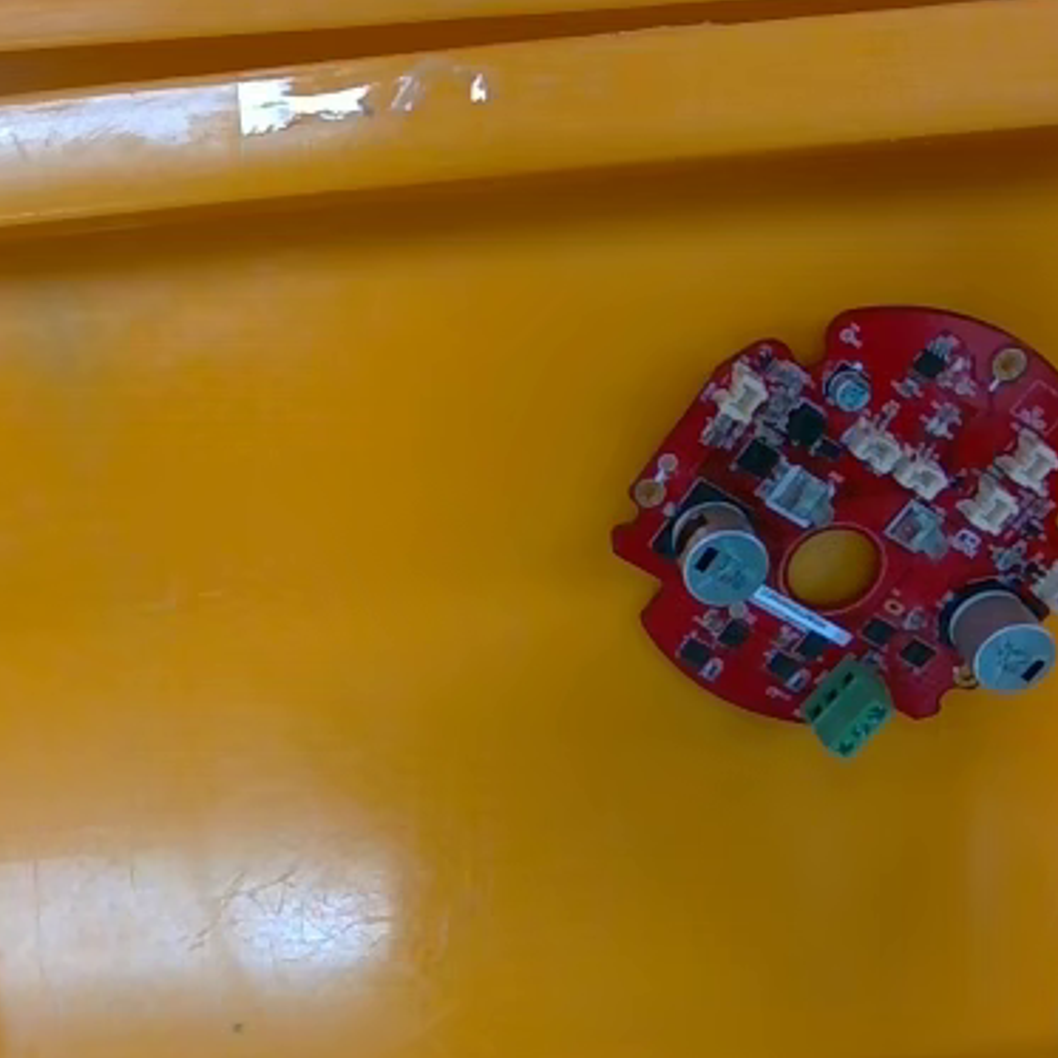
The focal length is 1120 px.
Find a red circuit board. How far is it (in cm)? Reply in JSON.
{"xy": [985, 412], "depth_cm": 20.9}
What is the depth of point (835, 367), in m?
0.205
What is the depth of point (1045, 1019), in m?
0.288
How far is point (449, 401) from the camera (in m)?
0.217
